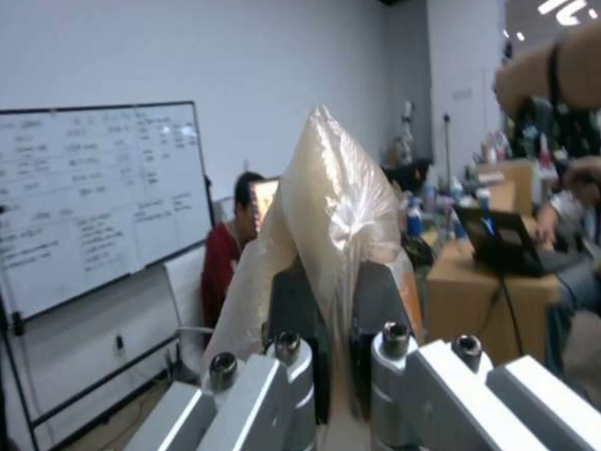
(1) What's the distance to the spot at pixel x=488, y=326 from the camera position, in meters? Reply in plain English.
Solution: 1.33 metres, roughly.
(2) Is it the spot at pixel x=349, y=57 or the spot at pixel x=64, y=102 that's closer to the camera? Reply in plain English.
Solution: Going with the spot at pixel x=64, y=102.
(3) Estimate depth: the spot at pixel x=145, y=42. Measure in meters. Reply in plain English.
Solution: Close to 2.41 metres.
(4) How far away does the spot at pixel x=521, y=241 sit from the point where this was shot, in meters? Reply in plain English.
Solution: That's 1.30 metres.
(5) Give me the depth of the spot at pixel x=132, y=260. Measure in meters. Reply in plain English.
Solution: 2.30 metres, roughly.
